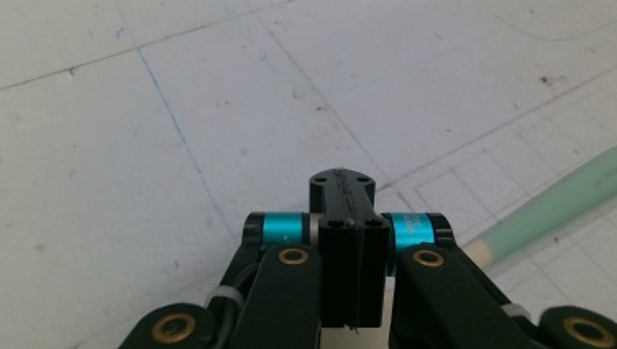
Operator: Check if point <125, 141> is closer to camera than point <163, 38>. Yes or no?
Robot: yes
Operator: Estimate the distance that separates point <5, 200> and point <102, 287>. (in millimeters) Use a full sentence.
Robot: The straight-line distance between point <5, 200> and point <102, 287> is 56 mm.
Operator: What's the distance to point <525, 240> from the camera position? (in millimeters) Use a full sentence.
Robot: The camera is separated from point <525, 240> by 133 mm.
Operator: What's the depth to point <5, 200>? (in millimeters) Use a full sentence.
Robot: Seen from the camera, point <5, 200> lies at a depth of 133 mm.
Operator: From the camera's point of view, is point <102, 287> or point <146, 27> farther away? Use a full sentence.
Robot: Between point <146, 27> and point <102, 287>, the more distant from the lens is point <146, 27>.
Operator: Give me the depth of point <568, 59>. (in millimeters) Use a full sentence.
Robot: Point <568, 59> sits 189 mm from the camera.
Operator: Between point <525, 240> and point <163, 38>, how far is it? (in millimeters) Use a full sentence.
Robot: Taking depth into account, point <163, 38> and point <525, 240> are 192 mm apart.
